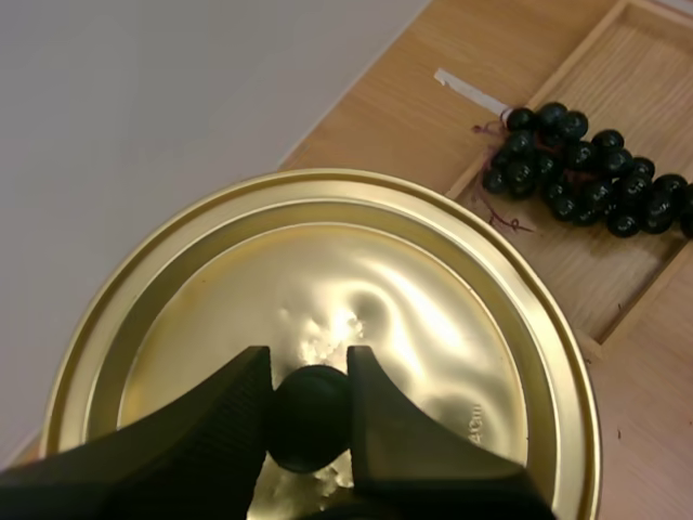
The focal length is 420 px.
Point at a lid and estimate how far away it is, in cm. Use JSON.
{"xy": [309, 264], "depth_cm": 14.9}
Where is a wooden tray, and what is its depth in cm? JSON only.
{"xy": [626, 76], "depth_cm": 34.3}
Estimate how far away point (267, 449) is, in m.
0.12
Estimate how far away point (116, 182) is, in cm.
32.4
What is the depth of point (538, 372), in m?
0.13
